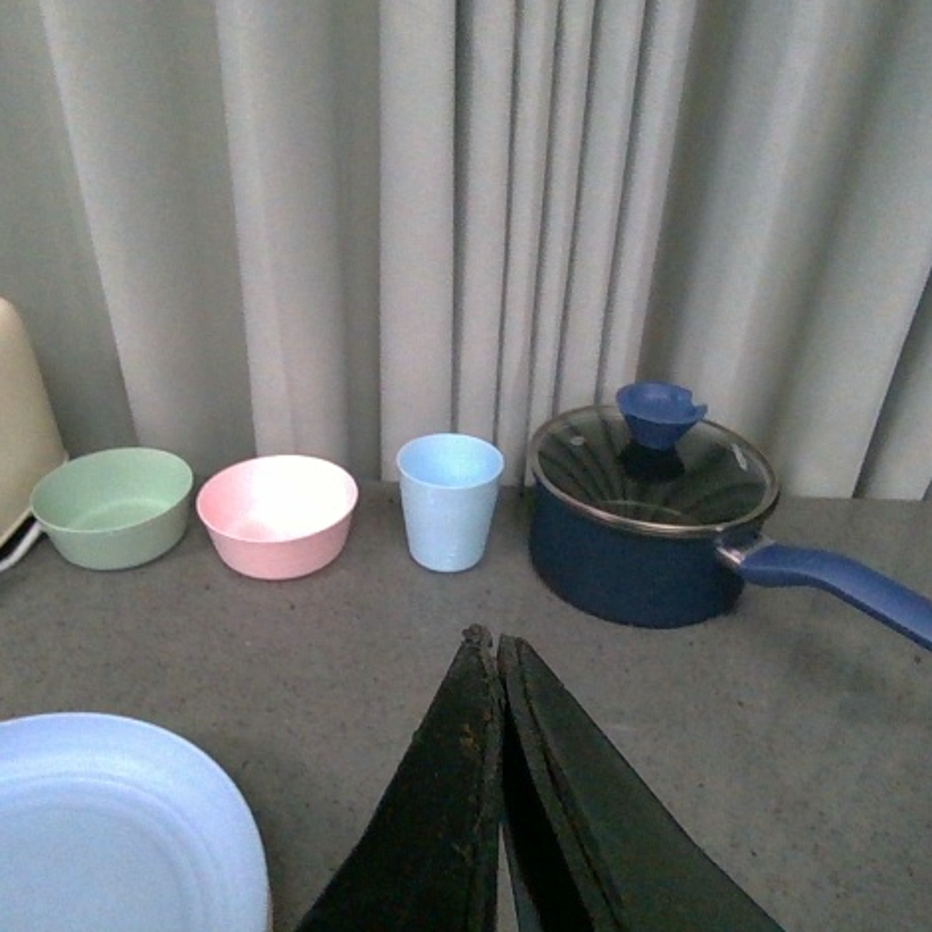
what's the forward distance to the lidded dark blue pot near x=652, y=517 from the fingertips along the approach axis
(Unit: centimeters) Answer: 34 cm
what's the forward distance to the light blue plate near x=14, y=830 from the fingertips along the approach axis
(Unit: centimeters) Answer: 16 cm
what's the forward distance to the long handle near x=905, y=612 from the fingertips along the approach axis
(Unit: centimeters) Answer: 24 cm
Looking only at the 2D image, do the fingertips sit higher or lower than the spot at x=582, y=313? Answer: lower
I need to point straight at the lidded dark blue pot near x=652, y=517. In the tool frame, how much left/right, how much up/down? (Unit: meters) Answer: 0.14 m to the right and 0.19 m down
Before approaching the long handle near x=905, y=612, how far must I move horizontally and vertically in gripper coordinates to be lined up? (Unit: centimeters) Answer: 25 cm to the right and 19 cm down
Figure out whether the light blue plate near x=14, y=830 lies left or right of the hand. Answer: left
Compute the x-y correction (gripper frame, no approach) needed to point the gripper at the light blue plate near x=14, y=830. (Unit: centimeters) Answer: 20 cm to the left and 26 cm down
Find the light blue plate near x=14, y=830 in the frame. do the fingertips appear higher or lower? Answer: higher
